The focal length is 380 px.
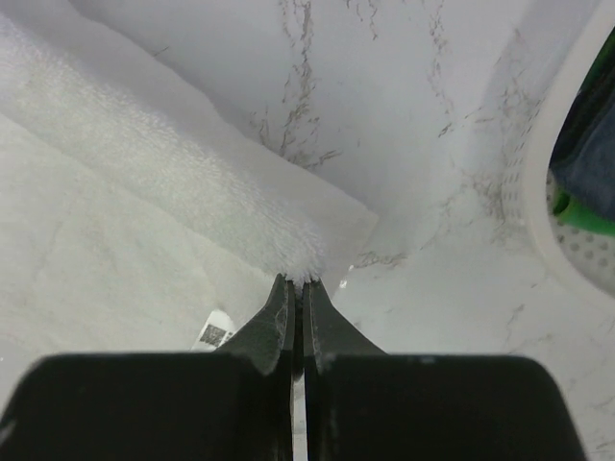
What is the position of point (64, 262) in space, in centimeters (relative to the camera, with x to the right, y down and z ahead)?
(-19.2, 2.5, 29.6)

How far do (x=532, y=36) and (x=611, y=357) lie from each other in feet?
0.809

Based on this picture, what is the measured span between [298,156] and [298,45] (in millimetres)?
81

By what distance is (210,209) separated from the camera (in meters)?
0.157

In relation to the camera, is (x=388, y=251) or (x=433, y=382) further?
(x=388, y=251)

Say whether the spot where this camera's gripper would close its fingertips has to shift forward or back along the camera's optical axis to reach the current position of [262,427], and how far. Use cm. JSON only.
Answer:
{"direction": "back", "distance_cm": 9.5}

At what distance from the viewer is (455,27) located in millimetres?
271

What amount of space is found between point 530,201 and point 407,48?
149 millimetres

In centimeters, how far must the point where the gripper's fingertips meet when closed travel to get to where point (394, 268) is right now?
15.3

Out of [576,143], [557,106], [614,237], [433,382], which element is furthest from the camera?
[614,237]

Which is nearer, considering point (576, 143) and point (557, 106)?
point (557, 106)

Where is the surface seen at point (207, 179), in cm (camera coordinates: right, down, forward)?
(-4.0, -2.1, 15.3)

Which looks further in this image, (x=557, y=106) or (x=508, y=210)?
(x=508, y=210)

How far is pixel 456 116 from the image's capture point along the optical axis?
0.902ft

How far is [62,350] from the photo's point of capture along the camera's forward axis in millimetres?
302

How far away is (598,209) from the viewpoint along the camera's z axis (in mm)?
239

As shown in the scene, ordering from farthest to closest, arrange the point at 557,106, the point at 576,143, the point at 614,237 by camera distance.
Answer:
the point at 614,237
the point at 576,143
the point at 557,106

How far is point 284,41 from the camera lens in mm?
277

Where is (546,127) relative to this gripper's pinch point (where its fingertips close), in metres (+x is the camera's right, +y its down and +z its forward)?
(0.125, -0.074, 0.042)

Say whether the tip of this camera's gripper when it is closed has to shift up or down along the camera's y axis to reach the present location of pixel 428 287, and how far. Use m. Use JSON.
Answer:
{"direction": "down", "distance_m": 0.022}

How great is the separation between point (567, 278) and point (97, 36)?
340 mm

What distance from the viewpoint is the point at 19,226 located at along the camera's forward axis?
0.971 ft

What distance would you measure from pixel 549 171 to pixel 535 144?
70mm

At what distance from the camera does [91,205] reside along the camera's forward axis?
0.958ft

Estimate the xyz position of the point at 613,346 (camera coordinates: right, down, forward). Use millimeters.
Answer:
(233, 87, 282)

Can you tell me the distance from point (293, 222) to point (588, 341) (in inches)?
10.79

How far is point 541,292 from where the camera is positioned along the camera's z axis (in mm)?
281
